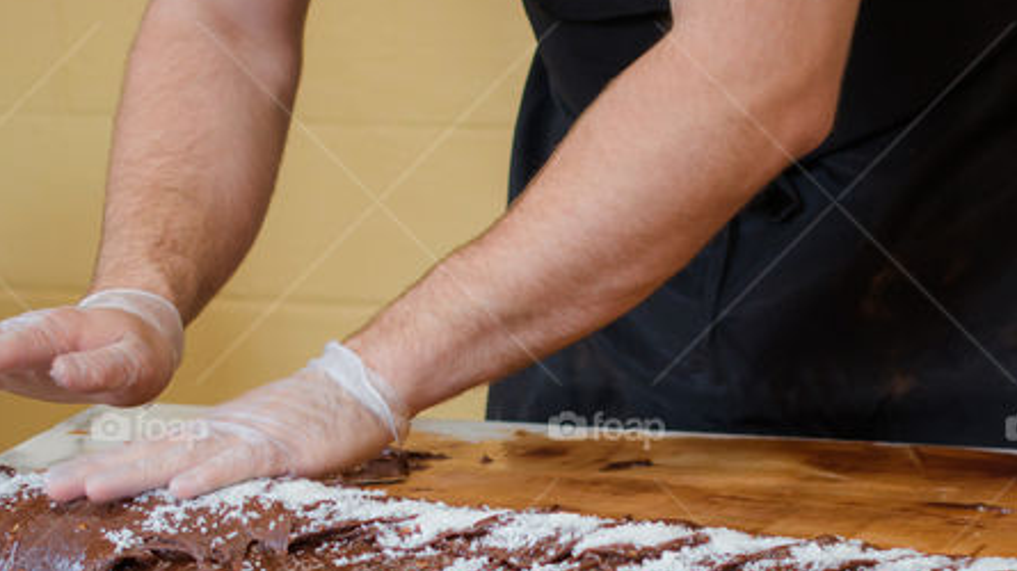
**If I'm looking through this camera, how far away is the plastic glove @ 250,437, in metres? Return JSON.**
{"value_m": 1.64}

